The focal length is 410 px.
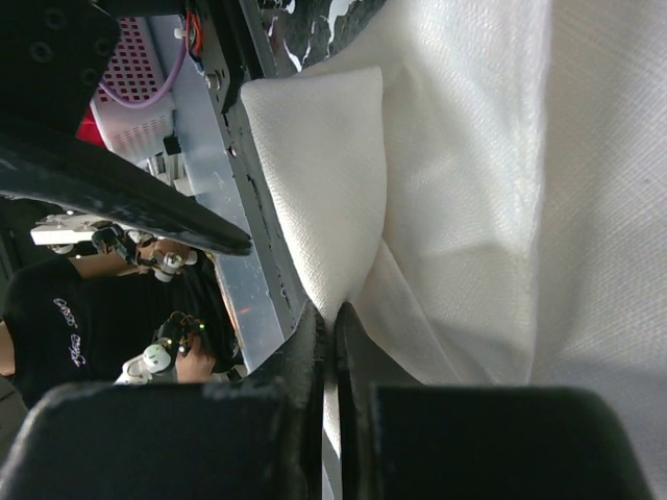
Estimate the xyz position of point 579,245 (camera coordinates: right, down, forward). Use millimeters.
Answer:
(52, -2, 87)

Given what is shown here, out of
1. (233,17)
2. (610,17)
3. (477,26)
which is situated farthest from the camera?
(233,17)

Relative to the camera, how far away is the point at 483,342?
0.121 meters

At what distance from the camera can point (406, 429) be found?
31 mm

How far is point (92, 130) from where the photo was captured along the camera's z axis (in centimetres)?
57.7

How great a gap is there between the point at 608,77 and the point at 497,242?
45mm

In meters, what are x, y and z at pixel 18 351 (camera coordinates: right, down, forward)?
(-0.741, 0.225, 0.935)

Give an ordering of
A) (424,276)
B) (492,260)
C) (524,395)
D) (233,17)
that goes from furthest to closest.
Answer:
(233,17) > (424,276) > (492,260) > (524,395)

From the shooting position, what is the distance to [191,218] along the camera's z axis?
96 millimetres

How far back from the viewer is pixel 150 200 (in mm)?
92

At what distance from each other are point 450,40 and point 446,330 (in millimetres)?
85

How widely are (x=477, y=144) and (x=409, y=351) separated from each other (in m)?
0.076

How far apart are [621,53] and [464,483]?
0.251 feet

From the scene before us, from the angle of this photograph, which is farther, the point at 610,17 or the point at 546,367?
the point at 546,367

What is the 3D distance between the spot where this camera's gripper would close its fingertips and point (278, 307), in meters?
0.211

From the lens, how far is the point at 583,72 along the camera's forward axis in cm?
7.6

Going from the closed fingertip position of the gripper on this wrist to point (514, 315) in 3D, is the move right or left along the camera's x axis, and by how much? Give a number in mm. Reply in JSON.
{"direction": "right", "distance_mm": 49}

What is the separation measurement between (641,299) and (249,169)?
0.272 meters

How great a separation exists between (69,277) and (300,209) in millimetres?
1092

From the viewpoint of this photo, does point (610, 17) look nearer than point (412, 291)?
Yes

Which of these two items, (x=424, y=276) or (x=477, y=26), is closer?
(x=477, y=26)

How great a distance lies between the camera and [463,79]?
3.91 inches

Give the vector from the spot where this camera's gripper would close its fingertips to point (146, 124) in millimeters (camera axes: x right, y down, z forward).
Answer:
(-292, -219, 472)

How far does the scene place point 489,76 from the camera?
92 millimetres

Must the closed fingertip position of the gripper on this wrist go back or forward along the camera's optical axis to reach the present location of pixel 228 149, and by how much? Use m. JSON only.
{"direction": "forward", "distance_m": 0.186}

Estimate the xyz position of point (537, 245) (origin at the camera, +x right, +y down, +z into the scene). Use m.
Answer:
(0.046, -0.002, 0.095)

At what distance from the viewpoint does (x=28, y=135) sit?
8.9 cm
